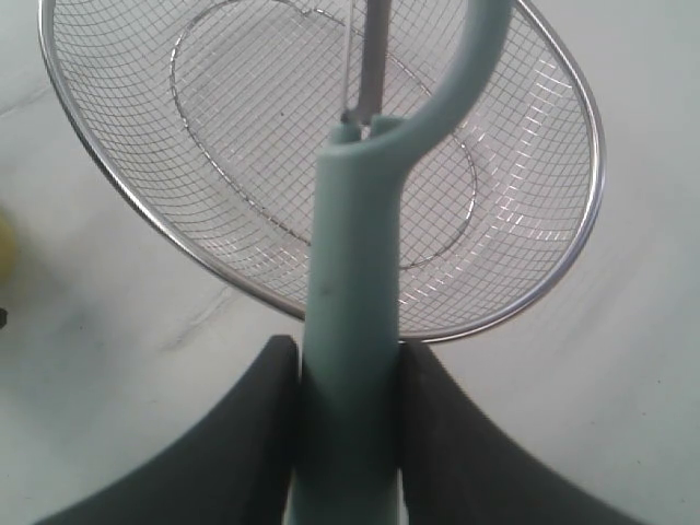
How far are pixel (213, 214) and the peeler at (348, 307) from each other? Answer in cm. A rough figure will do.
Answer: The distance is about 22 centimetres.
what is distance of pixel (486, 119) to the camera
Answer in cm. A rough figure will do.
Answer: I'd say 31 centimetres.
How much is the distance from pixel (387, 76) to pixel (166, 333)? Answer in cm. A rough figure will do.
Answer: Straight line: 20 centimetres.
